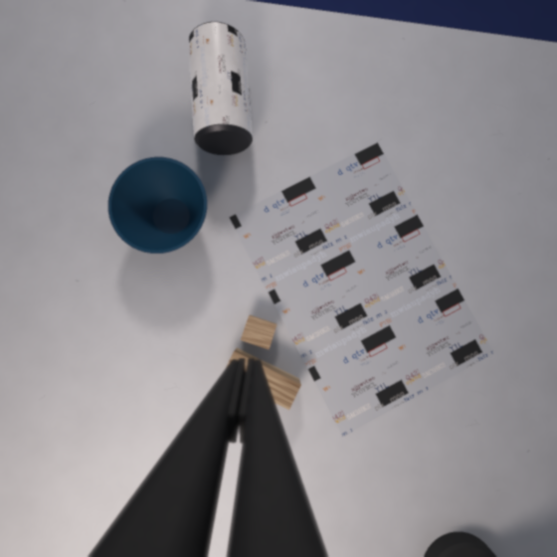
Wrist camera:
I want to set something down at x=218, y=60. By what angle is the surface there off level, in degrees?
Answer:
7
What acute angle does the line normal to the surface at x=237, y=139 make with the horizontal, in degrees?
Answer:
0
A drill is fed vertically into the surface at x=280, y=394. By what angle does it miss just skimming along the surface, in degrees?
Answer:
90
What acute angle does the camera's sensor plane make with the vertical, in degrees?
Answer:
86
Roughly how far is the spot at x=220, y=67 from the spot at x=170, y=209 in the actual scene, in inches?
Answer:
6.4
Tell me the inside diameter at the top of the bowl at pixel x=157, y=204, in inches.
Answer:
3.9
